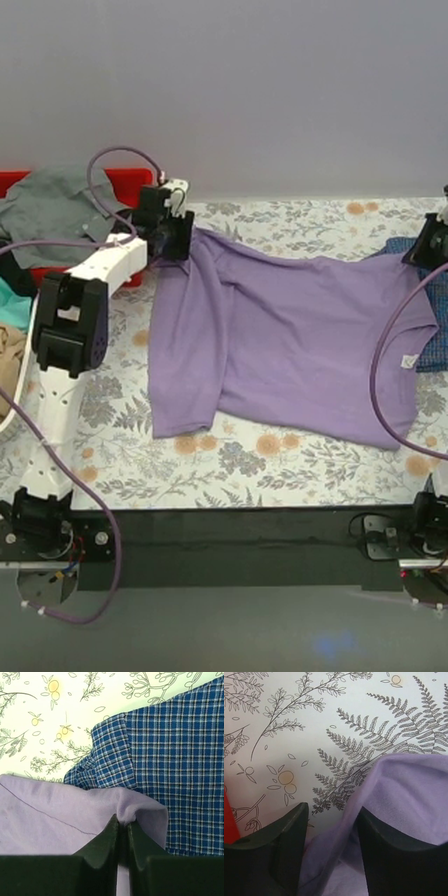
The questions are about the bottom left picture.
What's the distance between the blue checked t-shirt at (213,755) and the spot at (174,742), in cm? 2.7cm
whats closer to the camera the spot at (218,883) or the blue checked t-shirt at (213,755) the spot at (218,883)
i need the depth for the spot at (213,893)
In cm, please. 2.9cm
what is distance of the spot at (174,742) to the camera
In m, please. 0.143m
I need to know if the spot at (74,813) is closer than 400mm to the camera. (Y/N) Y
